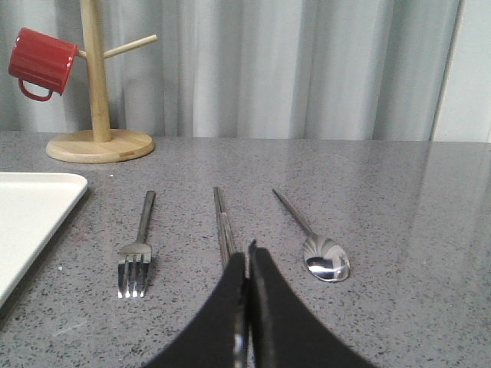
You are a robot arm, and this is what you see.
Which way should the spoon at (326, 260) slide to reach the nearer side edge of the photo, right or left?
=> Right
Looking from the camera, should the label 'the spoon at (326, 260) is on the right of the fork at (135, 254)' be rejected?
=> No
